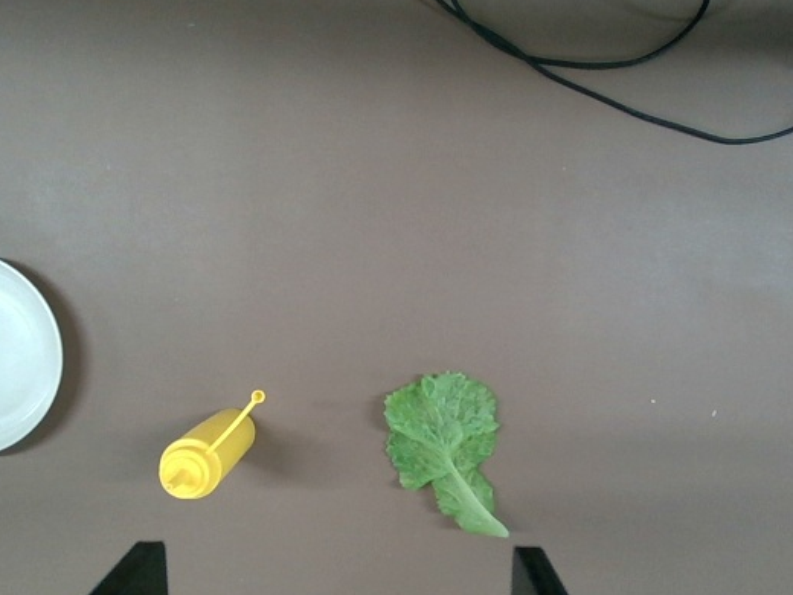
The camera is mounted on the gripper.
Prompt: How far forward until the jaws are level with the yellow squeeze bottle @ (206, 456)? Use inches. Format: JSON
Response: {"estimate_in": 10.9}

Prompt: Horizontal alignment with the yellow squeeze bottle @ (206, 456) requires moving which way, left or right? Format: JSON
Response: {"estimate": "left"}

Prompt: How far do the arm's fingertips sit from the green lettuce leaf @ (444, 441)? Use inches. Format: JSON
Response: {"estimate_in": 16.3}

